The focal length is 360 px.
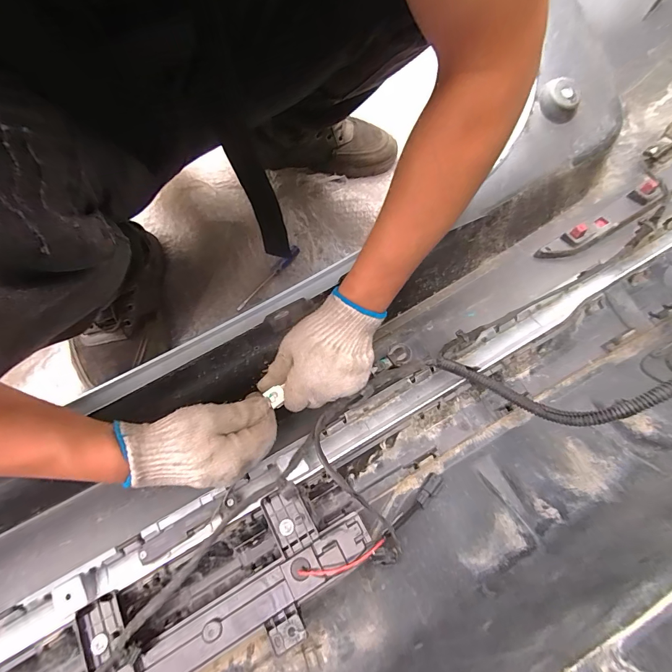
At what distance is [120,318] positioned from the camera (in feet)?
1.376

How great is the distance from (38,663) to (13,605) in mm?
56

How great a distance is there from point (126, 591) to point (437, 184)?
1.464 ft

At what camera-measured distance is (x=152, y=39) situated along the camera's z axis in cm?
28.0

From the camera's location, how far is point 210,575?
35.9 centimetres

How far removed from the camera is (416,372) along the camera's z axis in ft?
1.316

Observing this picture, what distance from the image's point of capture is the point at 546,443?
1.244ft

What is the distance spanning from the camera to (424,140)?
0.920ft

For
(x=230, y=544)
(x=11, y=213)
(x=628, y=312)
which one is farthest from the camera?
(x=628, y=312)

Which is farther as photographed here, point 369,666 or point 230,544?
point 230,544

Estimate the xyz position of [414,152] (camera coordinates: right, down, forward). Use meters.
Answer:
(0.063, -0.146, 0.289)

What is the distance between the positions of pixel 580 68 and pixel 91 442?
2.093 feet

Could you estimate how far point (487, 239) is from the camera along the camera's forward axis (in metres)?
0.451

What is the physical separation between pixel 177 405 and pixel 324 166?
41.2 centimetres

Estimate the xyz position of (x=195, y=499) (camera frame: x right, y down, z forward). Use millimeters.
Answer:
(-145, 168, 375)

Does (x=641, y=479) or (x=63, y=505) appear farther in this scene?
(x=63, y=505)

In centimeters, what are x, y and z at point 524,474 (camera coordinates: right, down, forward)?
(18.9, 13.9, 36.5)

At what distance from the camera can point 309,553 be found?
1.083 feet

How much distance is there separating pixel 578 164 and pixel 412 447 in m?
0.385

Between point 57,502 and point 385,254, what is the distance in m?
0.438

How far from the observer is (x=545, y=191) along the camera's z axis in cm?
43.6

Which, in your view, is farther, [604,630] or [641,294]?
[641,294]

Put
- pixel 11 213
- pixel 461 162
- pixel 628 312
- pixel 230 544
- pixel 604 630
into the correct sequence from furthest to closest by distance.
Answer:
1. pixel 628 312
2. pixel 230 544
3. pixel 461 162
4. pixel 604 630
5. pixel 11 213
